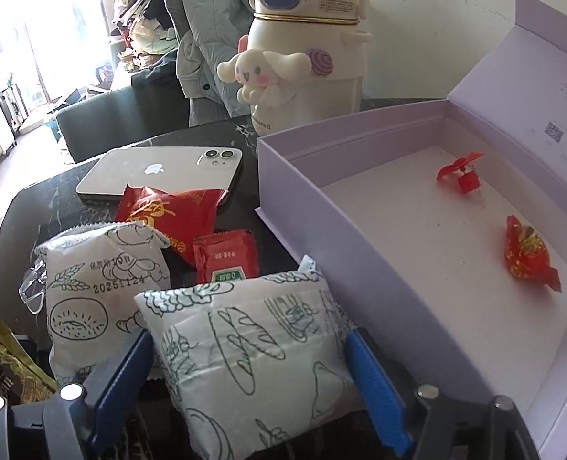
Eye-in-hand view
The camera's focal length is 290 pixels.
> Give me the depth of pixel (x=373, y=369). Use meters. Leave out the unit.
0.086
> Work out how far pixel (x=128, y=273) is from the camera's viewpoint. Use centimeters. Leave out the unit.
12.2
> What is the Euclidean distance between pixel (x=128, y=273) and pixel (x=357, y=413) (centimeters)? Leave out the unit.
12.9
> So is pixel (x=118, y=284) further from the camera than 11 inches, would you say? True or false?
false
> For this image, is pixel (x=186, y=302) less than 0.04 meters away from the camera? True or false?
false
